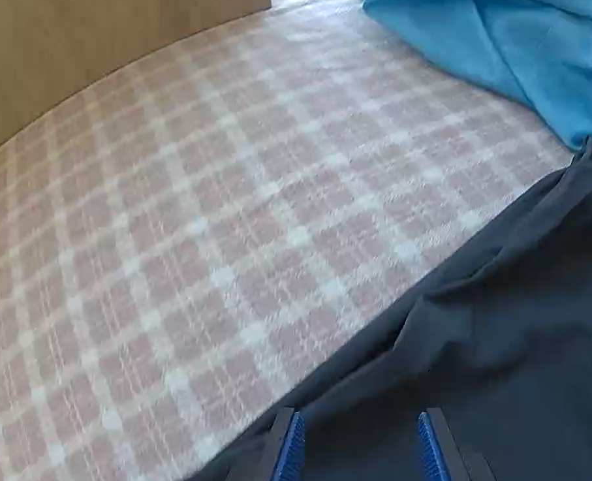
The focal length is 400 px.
the crumpled light blue garment seen at (531, 21) observed depth: 0.267 metres.
the dark navy garment seen at (564, 393) z distance from camera: 0.162 metres.
the point at (591, 126) observed depth: 0.262 metres.
